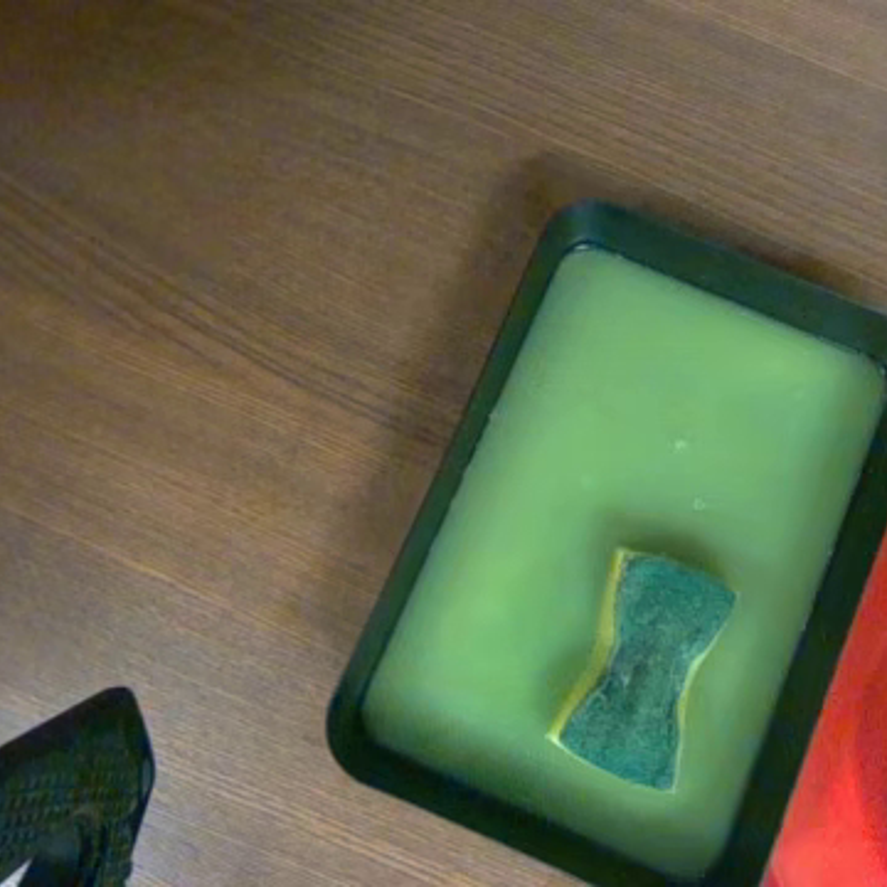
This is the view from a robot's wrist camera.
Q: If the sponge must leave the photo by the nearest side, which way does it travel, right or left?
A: right
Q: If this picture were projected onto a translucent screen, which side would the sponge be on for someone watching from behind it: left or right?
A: left
